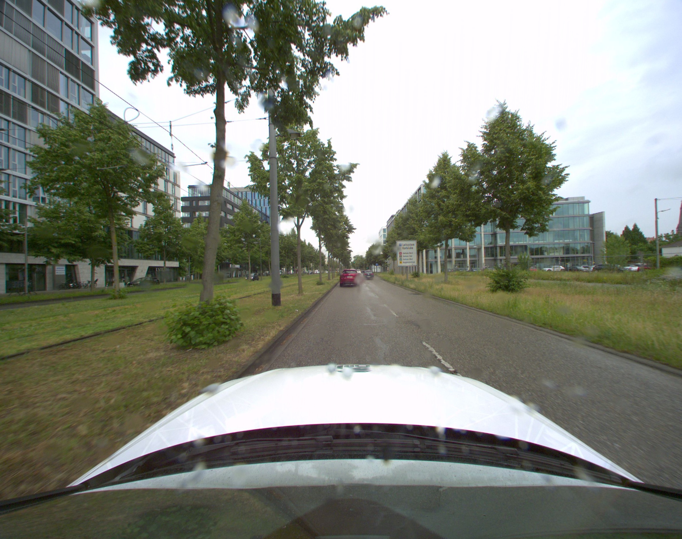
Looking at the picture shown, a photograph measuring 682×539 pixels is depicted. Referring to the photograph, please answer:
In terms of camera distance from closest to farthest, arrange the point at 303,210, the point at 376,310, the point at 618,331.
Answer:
the point at 618,331, the point at 376,310, the point at 303,210

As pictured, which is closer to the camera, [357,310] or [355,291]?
[357,310]

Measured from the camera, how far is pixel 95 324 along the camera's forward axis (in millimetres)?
7280

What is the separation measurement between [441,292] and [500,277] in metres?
3.26

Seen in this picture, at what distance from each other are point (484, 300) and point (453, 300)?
143 cm

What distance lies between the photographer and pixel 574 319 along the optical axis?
19.7 ft

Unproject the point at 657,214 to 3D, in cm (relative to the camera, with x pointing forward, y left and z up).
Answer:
(2938, -3584, 605)

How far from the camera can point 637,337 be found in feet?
15.5

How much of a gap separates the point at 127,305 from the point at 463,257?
7514 centimetres

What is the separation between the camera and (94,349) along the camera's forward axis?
4982mm

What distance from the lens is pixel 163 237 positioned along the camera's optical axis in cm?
3450

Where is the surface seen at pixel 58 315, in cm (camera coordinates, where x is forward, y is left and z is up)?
(949, 1070, -176)

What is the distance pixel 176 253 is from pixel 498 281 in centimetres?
4115

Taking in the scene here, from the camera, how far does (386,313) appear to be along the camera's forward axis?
29.3 ft

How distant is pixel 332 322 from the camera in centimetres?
748

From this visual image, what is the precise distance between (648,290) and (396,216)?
86.0 ft

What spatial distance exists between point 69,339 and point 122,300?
11458 millimetres

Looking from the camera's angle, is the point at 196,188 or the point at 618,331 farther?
the point at 618,331

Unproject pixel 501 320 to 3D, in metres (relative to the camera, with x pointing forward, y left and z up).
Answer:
(7.24, -4.41, -1.48)

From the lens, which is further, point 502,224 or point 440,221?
point 440,221

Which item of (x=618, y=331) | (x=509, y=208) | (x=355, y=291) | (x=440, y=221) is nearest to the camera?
(x=618, y=331)

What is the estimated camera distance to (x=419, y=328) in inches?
258

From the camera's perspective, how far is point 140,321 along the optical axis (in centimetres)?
761
